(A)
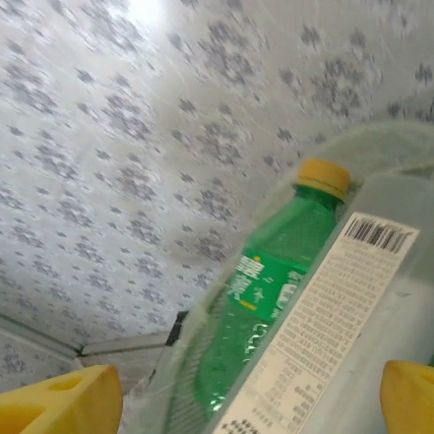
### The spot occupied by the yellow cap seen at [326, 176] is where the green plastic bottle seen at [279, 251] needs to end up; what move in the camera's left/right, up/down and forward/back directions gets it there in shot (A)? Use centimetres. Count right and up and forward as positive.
2.7, 4.2, 1.1

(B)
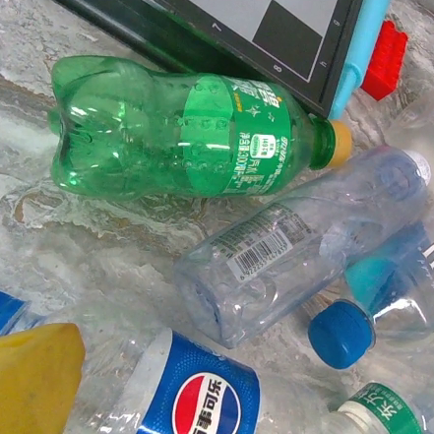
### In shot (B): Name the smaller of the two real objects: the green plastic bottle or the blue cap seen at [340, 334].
blue cap

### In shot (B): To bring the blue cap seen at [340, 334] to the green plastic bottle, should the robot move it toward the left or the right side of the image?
left

